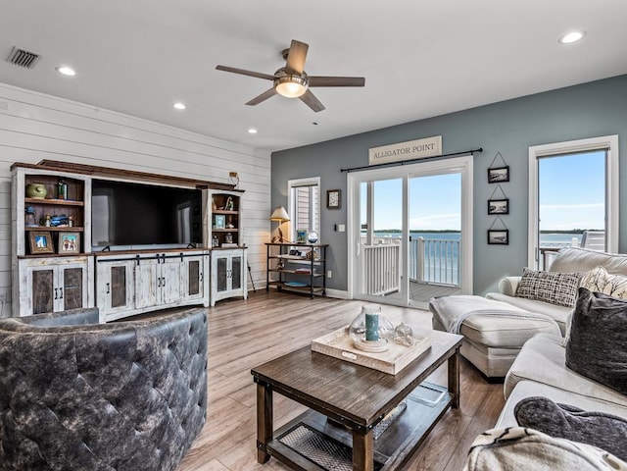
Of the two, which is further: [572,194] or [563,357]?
[572,194]

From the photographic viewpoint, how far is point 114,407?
4.13 ft

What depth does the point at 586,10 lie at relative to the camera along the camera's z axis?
7.63 ft

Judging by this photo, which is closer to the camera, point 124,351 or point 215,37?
point 124,351

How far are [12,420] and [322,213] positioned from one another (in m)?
4.85

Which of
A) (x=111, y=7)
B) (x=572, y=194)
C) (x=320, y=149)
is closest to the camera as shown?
(x=111, y=7)

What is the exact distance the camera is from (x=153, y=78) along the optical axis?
3.35m

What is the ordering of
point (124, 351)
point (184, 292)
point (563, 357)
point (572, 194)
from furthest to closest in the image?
1. point (184, 292)
2. point (572, 194)
3. point (563, 357)
4. point (124, 351)

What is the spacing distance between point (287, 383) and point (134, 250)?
11.6 ft

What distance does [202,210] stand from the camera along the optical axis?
5.01m

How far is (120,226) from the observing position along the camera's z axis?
4.23 meters

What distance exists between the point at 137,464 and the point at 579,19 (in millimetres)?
3836

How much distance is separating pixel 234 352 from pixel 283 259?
10.1 feet

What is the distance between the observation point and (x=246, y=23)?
2463 millimetres

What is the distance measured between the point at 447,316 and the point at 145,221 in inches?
155

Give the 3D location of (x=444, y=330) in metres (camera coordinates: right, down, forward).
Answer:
(1.17, 0.85, 2.93)

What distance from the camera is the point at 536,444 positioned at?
47 cm

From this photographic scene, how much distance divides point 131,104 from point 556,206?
5.23 metres

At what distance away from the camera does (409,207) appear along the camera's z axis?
483cm

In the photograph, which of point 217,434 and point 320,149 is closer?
point 217,434

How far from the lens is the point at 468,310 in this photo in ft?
8.70

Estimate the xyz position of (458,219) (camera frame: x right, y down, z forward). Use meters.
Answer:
(1.98, -0.22, 4.50)

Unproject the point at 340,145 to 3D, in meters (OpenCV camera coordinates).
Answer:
(0.45, -1.51, 5.50)
